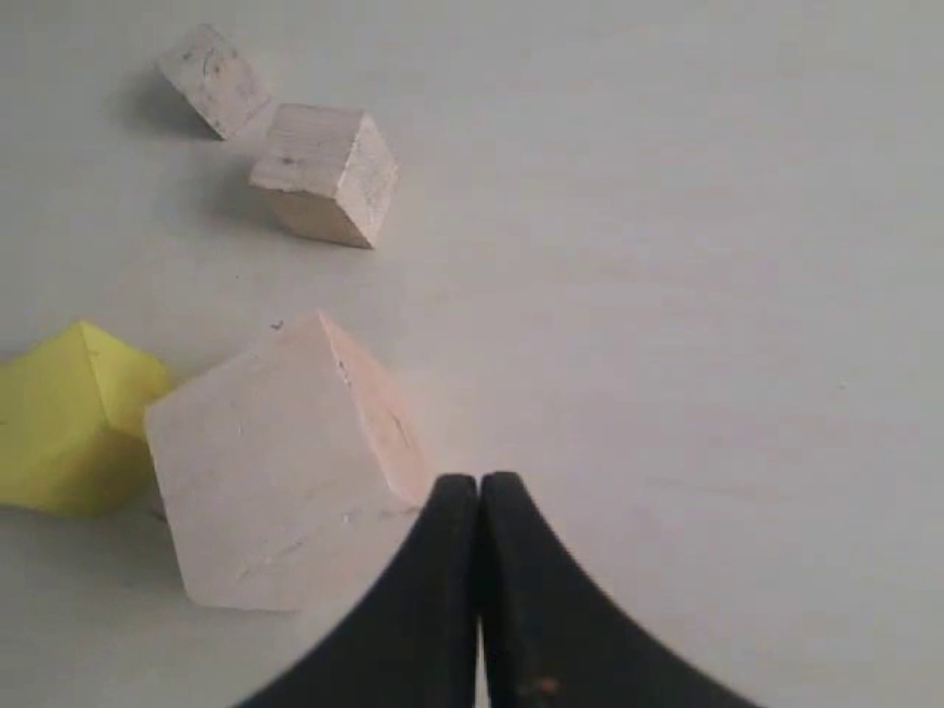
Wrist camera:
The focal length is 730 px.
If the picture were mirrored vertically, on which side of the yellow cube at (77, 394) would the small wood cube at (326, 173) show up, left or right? right
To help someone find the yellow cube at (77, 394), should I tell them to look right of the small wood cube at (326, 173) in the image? no
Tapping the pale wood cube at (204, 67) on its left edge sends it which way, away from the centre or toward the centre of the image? toward the centre
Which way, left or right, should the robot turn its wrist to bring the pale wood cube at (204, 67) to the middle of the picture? left
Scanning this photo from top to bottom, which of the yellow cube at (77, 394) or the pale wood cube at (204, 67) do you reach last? the yellow cube
